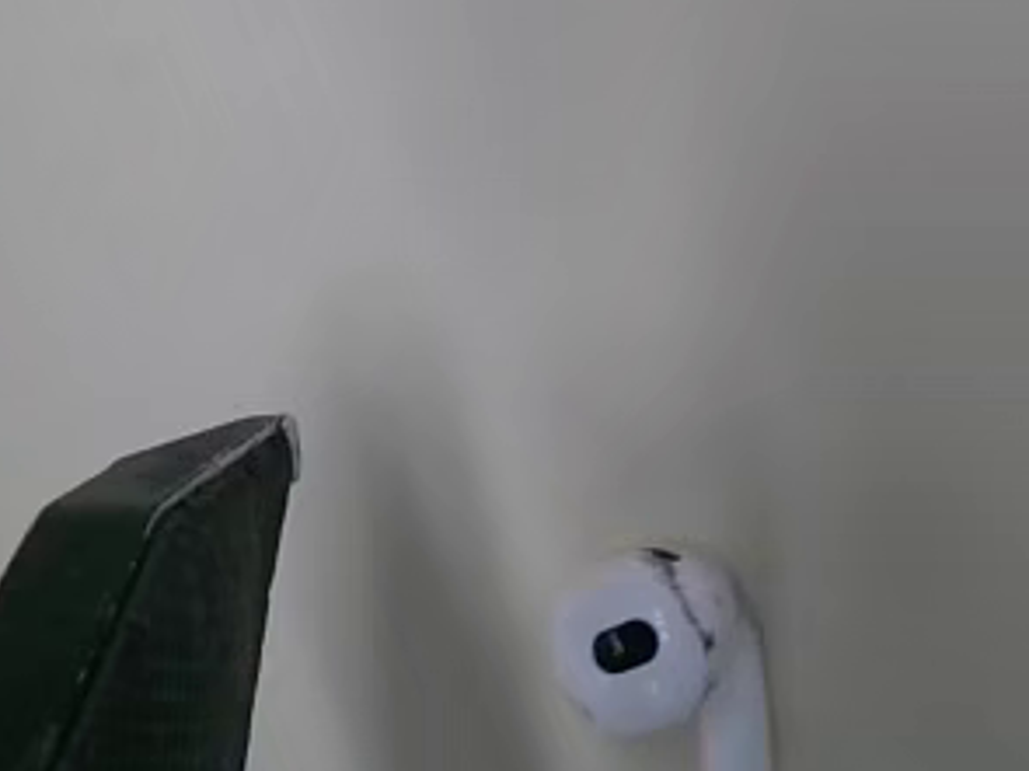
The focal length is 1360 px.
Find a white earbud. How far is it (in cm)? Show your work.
Position in the image: (654, 643)
Endpoints: (592, 579), (770, 756)
Span in pixels = √((770 − 592)² + (756 − 579)²) = 251 px
Actual span ≈ 2.3 cm
Distance = focal length × actual span / span in pixels = 1360 × 2.3 / 251 = 12.5 cm
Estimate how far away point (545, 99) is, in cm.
11.8
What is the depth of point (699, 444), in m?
0.122
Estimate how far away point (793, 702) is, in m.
0.125
